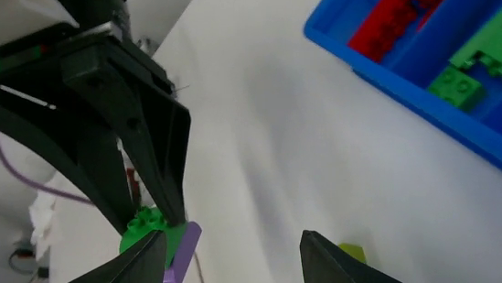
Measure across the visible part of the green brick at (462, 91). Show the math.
True span ≈ 3.5 cm
Edge pixels: (437, 77), (479, 100)
Apparent span = √((479 − 437)² + (100 − 77)²) = 48 px
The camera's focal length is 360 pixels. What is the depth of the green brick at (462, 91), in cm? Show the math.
Depth = focal length × true span / apparent span = 360 × 3.5 / 48 = 26.2 cm
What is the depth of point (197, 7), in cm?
66.3
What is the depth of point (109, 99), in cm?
17.6
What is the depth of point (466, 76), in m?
0.27
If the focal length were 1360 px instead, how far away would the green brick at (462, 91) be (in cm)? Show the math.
Depth = focal length × true span / apparent span = 1360 × 3.5 / 48 = 99.2 cm
